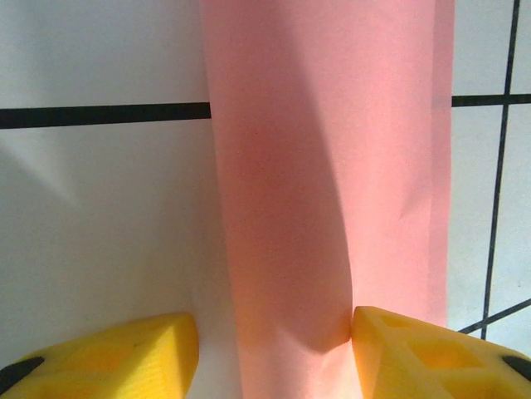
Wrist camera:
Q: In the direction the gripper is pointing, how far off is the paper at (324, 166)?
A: 2.1 centimeters.
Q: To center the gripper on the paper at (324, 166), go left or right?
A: Right.
